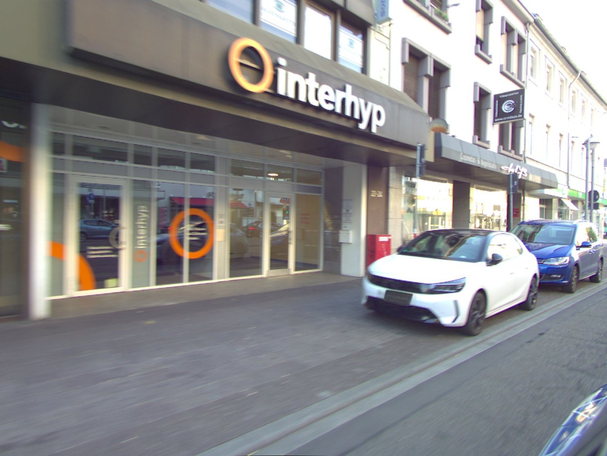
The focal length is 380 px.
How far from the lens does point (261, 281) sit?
893 centimetres

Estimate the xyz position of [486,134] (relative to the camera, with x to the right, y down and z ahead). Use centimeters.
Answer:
(749, -371, 1593)

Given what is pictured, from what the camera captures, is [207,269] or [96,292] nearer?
[96,292]

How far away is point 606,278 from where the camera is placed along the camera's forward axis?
38.6 feet

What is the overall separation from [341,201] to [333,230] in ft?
2.97

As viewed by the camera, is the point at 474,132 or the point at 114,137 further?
the point at 474,132

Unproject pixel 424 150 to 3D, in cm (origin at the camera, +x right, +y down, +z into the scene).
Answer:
(264, -164, 840)

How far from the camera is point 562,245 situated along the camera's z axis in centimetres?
934

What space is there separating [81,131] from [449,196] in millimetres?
11431

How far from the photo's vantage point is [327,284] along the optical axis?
29.1ft

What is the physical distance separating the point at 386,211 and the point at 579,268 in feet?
15.3

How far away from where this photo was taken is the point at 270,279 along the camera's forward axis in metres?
9.45

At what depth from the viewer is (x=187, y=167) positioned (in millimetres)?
8172

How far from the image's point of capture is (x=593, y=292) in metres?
9.13

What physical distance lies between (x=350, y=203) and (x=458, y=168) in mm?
4534

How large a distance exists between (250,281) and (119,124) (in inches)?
169

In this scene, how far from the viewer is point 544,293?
8673mm

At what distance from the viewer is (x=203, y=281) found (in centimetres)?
862

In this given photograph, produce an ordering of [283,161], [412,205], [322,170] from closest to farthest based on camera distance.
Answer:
[283,161]
[322,170]
[412,205]

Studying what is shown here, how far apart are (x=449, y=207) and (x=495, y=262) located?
8.06 meters

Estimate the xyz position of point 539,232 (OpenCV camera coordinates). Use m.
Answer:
(7.29, 0.13, 12.12)

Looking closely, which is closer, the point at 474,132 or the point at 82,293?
the point at 82,293

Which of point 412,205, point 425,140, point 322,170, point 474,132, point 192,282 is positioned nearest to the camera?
point 192,282
